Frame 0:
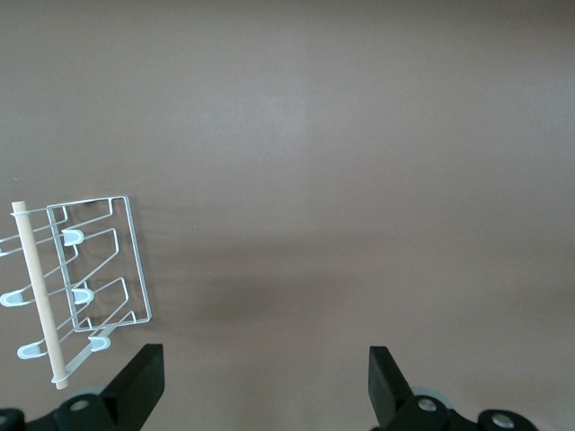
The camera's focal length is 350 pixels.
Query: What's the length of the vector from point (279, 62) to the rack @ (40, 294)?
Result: Measured point to point, point (279, 62) and the rack @ (40, 294) are 48.5 centimetres apart.
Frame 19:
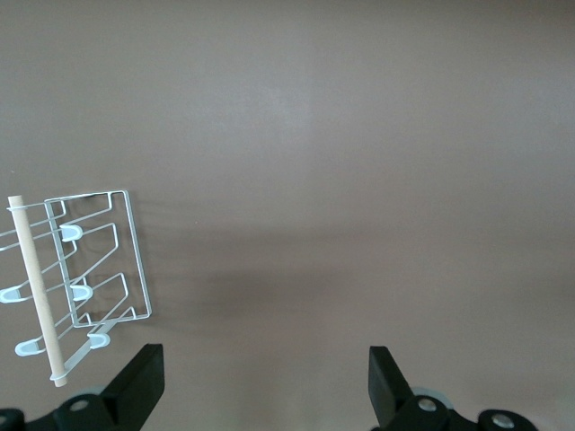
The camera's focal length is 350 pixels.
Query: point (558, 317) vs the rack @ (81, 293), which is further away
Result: Of point (558, 317) and the rack @ (81, 293), the one with the larger depth is point (558, 317).
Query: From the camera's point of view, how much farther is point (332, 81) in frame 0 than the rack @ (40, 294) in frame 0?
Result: The distance from the camera to point (332, 81) in frame 0 exceeds that to the rack @ (40, 294) in frame 0 by 14.3 centimetres.
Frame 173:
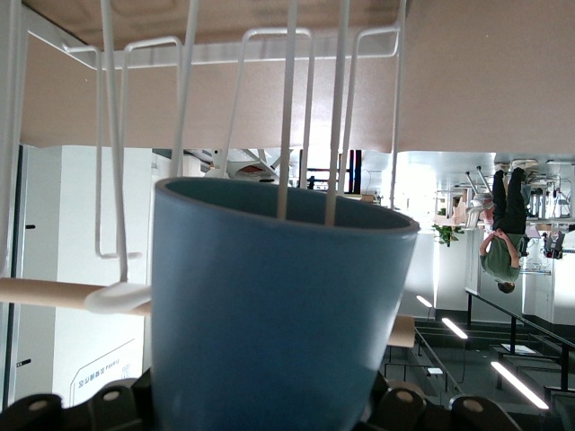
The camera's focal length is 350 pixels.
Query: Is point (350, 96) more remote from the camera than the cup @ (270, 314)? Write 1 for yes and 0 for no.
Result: 1
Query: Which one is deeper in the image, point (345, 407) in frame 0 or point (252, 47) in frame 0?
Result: Of point (252, 47) in frame 0 and point (345, 407) in frame 0, the one farther from the camera is point (345, 407) in frame 0.
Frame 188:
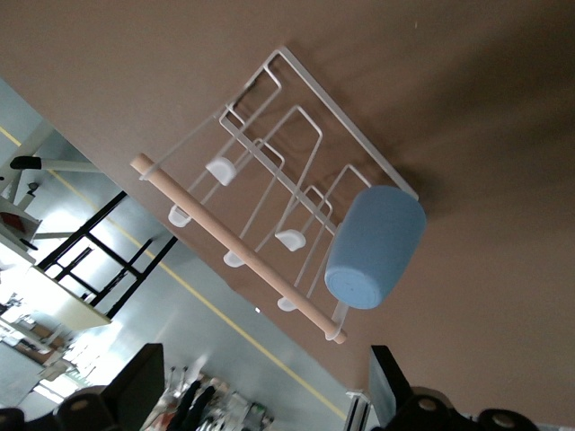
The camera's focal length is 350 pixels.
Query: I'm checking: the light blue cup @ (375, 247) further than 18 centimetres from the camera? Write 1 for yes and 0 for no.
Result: 1
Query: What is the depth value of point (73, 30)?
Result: From where the picture was taken, point (73, 30) is about 43.1 centimetres away.
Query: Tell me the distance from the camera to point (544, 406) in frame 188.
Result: Point (544, 406) in frame 188 appears at a camera distance of 58.0 centimetres.
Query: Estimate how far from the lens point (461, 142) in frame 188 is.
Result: The camera depth at point (461, 142) in frame 188 is 33.0 centimetres.
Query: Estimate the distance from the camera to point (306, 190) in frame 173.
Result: In camera coordinates, point (306, 190) in frame 173 has a depth of 13.9 centimetres.
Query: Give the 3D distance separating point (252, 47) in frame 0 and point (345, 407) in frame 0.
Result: Point (345, 407) in frame 0 lies at a distance from point (252, 47) in frame 0 of about 68.5 centimetres.
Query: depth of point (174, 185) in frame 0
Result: Point (174, 185) in frame 0 appears at a camera distance of 59.5 centimetres.
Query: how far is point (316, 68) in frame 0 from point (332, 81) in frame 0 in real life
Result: distance from point (332, 81) in frame 0 to point (316, 68) in frame 0 is roughly 3.4 centimetres
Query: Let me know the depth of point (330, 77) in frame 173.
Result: As far as I can tell, point (330, 77) in frame 173 is 28.2 centimetres from the camera.
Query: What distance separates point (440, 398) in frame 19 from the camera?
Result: The estimated depth of point (440, 398) in frame 19 from the camera is 68.7 centimetres.
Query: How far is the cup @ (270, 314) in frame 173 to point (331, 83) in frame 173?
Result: The 3D distance between the cup @ (270, 314) in frame 173 and point (331, 83) in frame 173 comes to 25.7 centimetres.
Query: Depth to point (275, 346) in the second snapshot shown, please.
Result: Looking through the camera, point (275, 346) in the second snapshot shown is about 64.7 centimetres away.
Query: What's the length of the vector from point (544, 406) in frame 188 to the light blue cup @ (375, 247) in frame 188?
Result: The direct distance between point (544, 406) in frame 188 and the light blue cup @ (375, 247) in frame 188 works out to 54.5 centimetres.
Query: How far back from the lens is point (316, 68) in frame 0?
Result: The estimated depth of point (316, 68) in frame 0 from the camera is 57.9 centimetres.
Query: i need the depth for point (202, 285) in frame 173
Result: The image puts point (202, 285) in frame 173 at a depth of 8.0 centimetres.
